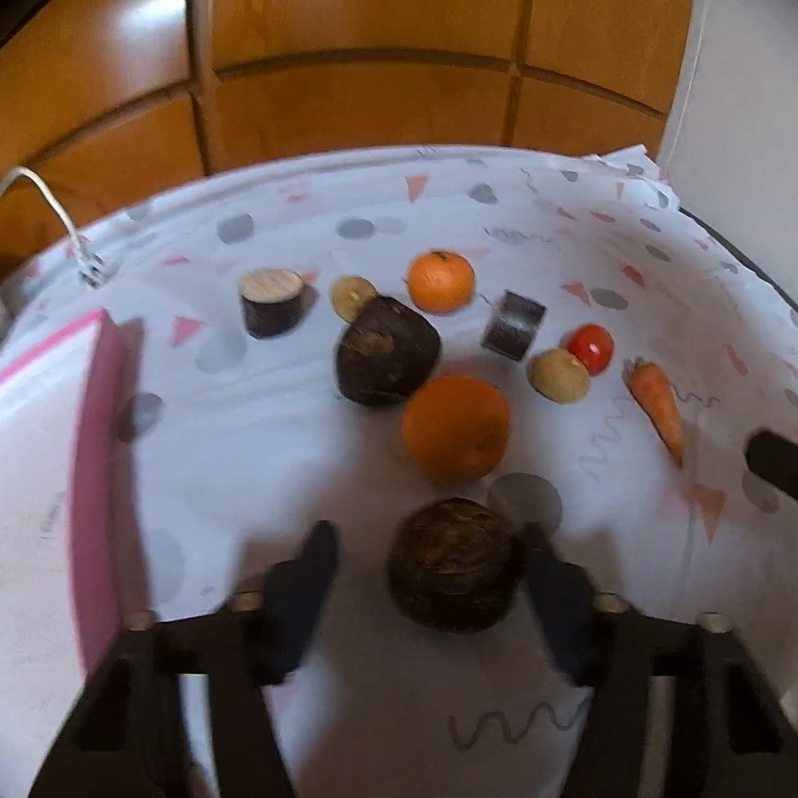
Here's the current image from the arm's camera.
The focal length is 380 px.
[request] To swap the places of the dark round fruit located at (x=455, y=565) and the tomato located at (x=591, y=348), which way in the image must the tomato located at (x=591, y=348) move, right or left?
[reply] left
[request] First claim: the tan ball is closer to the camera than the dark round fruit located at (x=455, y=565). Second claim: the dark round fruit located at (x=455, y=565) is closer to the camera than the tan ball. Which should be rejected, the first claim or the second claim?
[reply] the first claim
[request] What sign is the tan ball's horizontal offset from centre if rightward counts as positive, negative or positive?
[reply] positive
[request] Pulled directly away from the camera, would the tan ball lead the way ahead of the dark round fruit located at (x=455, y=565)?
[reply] yes
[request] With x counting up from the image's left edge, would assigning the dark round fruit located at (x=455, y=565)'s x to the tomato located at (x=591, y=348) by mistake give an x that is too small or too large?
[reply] too small
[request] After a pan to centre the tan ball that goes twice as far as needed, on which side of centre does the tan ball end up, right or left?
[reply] left
